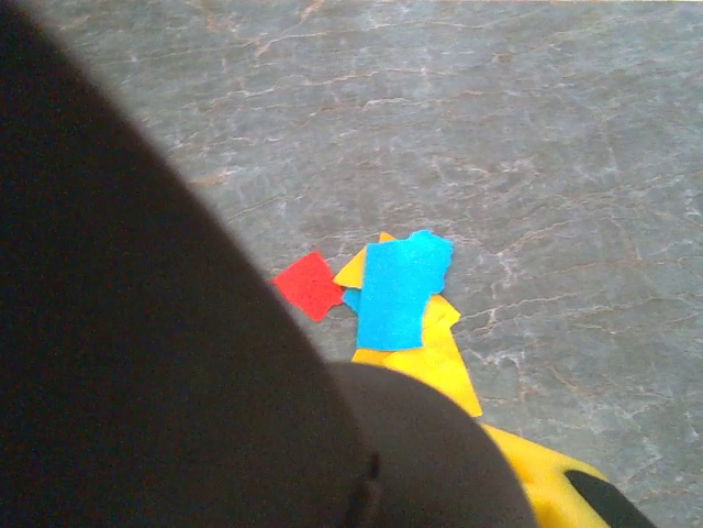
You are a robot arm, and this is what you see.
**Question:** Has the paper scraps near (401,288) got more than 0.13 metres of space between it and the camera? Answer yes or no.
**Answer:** Yes.

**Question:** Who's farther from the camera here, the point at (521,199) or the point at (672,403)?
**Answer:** Farther: the point at (521,199)

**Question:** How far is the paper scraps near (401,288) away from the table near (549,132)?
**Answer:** Best guess: 0.19 metres.

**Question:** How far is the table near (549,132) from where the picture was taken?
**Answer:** Estimated at 0.35 metres.

